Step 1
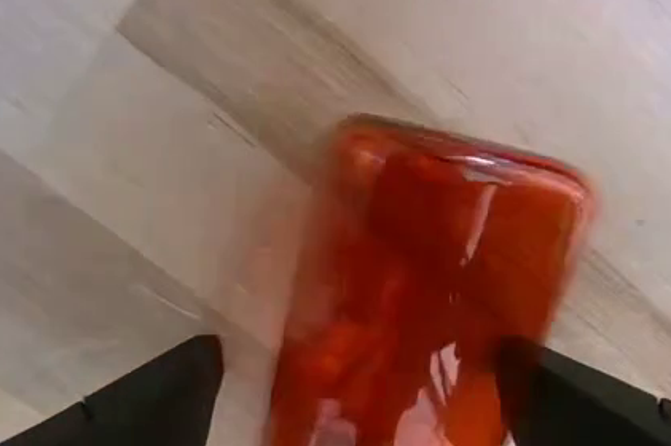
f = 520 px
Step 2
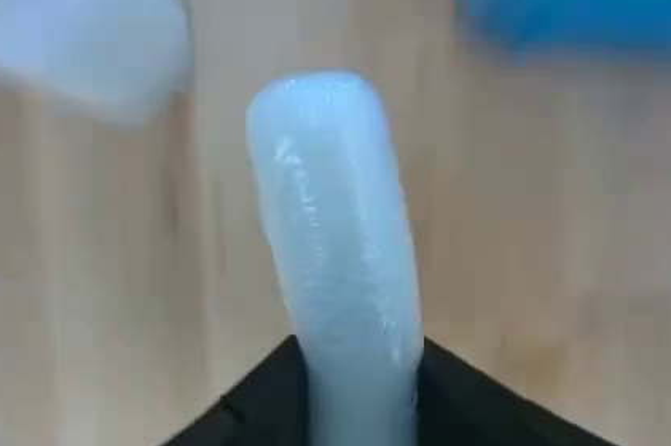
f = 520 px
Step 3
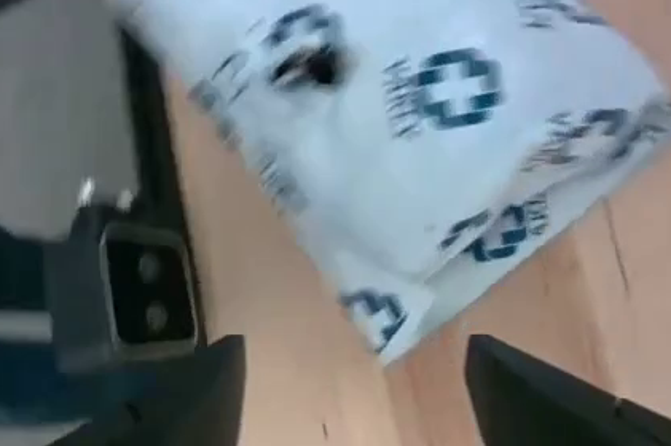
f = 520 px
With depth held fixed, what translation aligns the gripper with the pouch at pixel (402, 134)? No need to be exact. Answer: 0.01m right / 0.04m up
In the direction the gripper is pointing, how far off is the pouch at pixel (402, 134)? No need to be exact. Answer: 0.05m
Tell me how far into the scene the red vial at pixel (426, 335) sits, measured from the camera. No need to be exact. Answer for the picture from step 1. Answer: 0.09m
